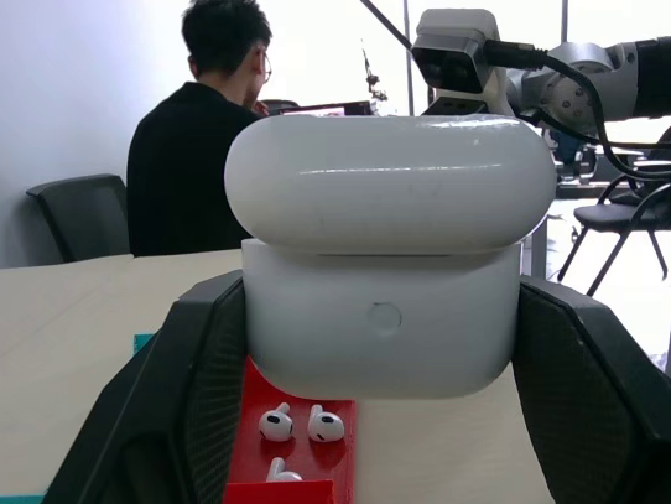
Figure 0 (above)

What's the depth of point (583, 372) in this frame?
about 67 millimeters
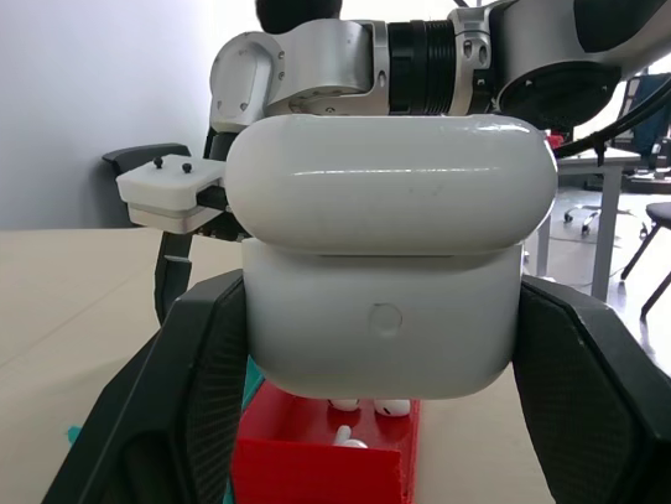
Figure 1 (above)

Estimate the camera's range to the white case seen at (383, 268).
about 83 millimeters
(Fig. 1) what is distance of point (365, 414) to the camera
about 276 millimeters
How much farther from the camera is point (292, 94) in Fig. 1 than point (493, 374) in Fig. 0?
183 millimeters
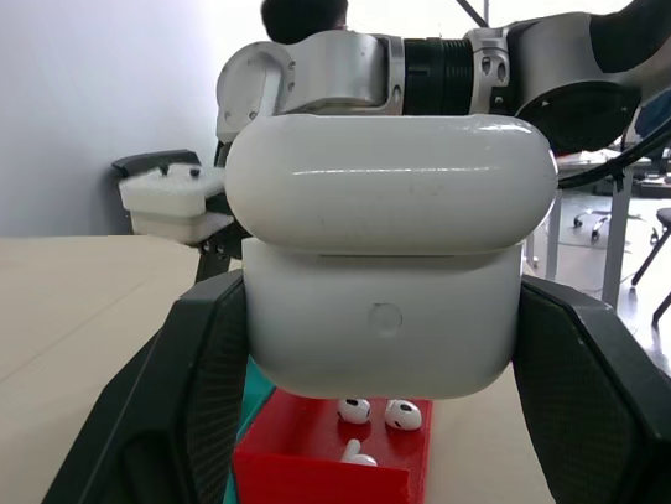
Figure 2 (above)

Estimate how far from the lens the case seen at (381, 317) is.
about 84 millimeters
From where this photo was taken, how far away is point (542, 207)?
about 78 millimeters
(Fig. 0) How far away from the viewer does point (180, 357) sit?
about 67 millimeters
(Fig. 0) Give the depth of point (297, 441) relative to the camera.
about 274 millimeters
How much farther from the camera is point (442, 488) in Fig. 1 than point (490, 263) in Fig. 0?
145 millimeters
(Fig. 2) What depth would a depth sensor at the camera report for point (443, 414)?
about 295 millimeters
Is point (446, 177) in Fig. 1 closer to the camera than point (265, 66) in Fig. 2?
yes
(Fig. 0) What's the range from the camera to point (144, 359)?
about 69 millimeters
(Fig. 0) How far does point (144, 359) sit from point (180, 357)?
about 6 millimeters
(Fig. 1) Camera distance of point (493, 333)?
about 84 millimeters
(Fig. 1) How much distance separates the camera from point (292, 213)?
about 77 millimeters
